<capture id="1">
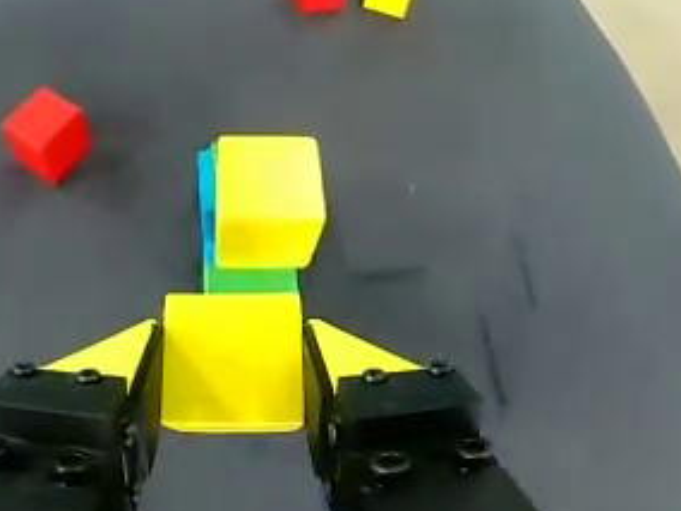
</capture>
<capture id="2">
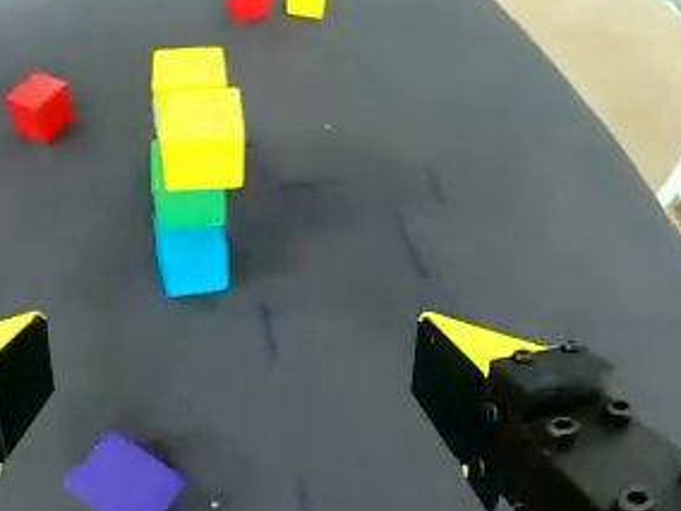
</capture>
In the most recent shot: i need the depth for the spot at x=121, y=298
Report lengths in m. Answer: 0.228 m.
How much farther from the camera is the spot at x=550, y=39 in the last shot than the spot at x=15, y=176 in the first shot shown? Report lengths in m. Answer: 1.792 m.
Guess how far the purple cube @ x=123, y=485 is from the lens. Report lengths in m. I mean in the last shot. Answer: 0.155 m.
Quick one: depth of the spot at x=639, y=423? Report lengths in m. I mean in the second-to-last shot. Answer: 0.223 m.
